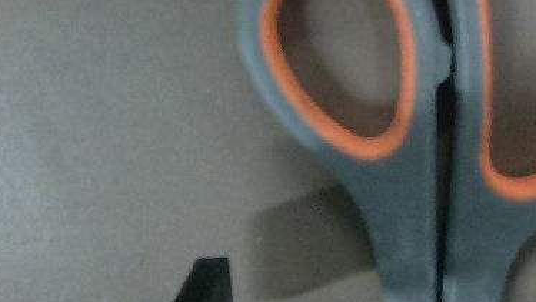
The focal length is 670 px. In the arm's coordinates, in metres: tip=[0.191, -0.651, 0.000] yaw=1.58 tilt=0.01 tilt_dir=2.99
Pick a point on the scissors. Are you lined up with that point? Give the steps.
Scissors: pixel (443, 298)
Going straight down, the gripper lands at: (416, 274)
Offset right in the image ≈ 0.006 m
Offset up in the image ≈ -0.003 m
Image right, in the arm's axes = (cos(yaw), sin(yaw)) = (cos(1.58), sin(1.58)) = (-0.009, 1.000)
Image up, in the arm's axes = (-sin(yaw), cos(yaw)) = (-1.000, -0.009)
Move = offset right × image right + offset up × image up = 0.006 × (-0.009, 1.000) + (-0.003) × (-1.000, -0.009) = (0.003, 0.006) m
Goal = tip + move = (0.191, -0.651) + (0.003, 0.006) = (0.194, -0.645) m
Length of the move = √(0.003² + 0.006²) = 0.007 m
Lined up (within 0.02 m)? 0.007 < 0.02, so yes
